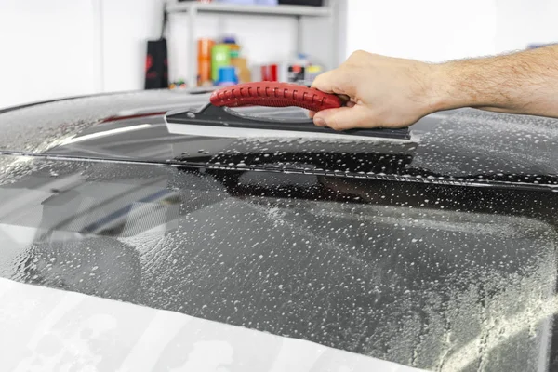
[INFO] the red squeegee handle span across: 0.1 ft.
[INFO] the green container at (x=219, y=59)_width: 0.3 ft.
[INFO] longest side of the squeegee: 1.0 ft.
